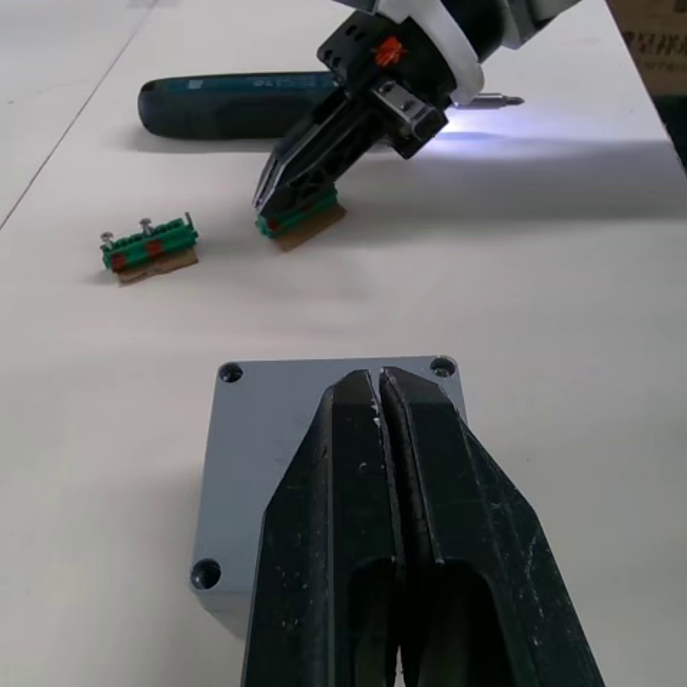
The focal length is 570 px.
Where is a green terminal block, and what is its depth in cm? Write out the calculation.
Pixel: (130, 251)
Edge pixels: (103, 256), (192, 225)
Apparent size = sqrt((192 - 103)**2 + (256 - 225)**2) = 94 px
True size ~ 4.8 cm
Depth = focal length * true size / apparent size = 570 * 4.8 / 94 = 29.1 cm
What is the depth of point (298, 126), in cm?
27.9
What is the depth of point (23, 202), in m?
0.342
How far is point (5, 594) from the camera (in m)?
0.199
